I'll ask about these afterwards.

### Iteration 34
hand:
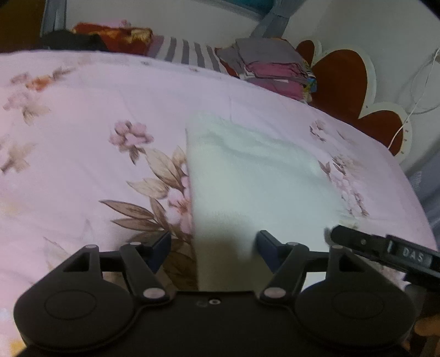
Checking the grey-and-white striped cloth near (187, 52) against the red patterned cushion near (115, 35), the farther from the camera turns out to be the grey-and-white striped cloth.

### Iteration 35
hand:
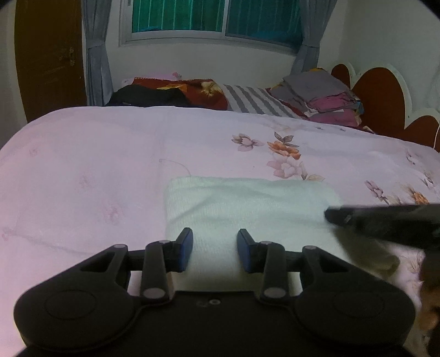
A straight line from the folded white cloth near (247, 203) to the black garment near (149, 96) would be 87.3 centimetres long.
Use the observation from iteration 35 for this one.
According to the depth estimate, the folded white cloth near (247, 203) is 19.8 centimetres from the camera.
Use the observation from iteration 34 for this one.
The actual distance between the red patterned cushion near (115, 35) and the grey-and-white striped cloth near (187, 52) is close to 52.6 centimetres.
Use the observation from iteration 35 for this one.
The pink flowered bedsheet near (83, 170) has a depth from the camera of 22.3 centimetres.
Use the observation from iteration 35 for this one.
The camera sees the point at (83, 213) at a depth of 17.7 centimetres.
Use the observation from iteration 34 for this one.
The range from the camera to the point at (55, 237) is 12.2 centimetres.
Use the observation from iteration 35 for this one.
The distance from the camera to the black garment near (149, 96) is 86.6 centimetres.
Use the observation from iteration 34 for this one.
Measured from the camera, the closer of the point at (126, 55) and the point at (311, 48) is the point at (126, 55).
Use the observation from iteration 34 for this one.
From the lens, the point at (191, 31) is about 134.3 centimetres away.
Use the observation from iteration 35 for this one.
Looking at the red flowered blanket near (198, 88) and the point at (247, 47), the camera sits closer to the red flowered blanket near (198, 88).
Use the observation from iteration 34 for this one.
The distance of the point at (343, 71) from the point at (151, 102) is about 141.3 centimetres.
